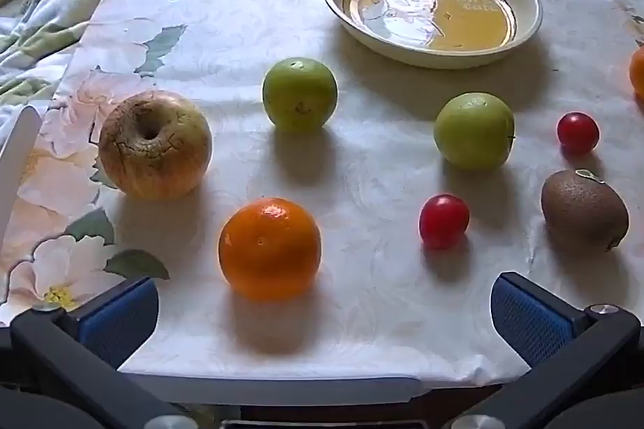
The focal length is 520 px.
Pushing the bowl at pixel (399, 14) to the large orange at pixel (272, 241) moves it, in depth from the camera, closer
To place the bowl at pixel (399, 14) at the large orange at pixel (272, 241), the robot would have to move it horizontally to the left in the image.
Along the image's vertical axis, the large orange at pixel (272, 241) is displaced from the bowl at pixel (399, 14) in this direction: down.
